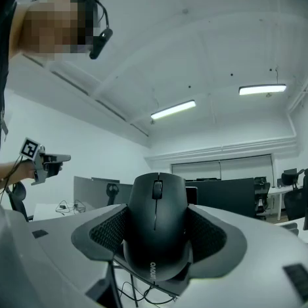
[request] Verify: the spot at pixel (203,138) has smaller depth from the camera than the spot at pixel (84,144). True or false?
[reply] False
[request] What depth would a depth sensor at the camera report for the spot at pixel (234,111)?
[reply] It's about 2.63 m away.
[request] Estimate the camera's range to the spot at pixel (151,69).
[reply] The camera is 1.88 m from the spot at pixel (151,69).
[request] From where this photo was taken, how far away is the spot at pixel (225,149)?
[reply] Estimated at 2.51 m.
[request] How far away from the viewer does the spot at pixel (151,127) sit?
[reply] It's roughly 4.32 m from the lens.
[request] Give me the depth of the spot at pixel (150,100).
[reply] It's about 2.82 m away.
